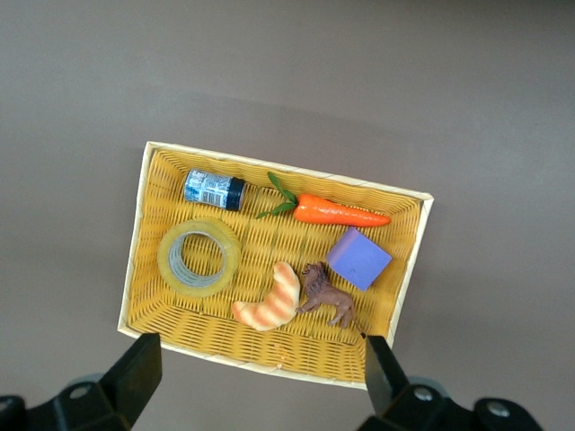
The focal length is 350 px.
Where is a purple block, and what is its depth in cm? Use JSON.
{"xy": [356, 258], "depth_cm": 47.1}
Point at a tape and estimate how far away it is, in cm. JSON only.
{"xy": [178, 276], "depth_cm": 50.1}
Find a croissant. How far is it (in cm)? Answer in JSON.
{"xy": [266, 314], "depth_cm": 51.5}
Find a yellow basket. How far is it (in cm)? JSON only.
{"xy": [310, 350], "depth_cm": 52.8}
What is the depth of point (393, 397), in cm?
11.2
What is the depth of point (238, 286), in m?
0.546
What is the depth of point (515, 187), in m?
0.521
